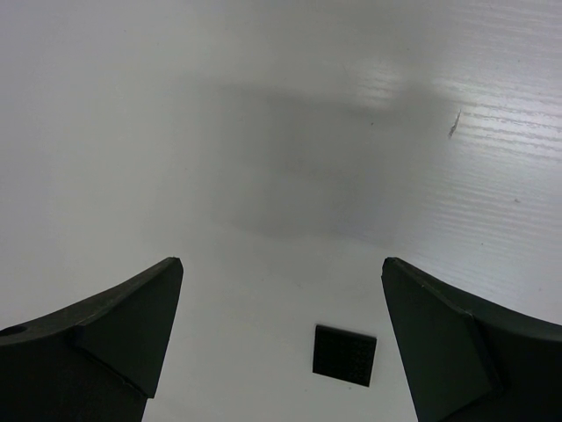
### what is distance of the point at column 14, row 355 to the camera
~5.7 centimeters

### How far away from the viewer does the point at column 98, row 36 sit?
~24.8 centimeters

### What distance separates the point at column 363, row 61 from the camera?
~20.1 centimeters

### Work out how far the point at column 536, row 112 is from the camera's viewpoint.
~18.4 centimeters

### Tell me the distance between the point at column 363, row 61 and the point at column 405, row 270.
~13.5 centimeters

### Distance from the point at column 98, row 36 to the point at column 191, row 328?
~25.2 centimeters

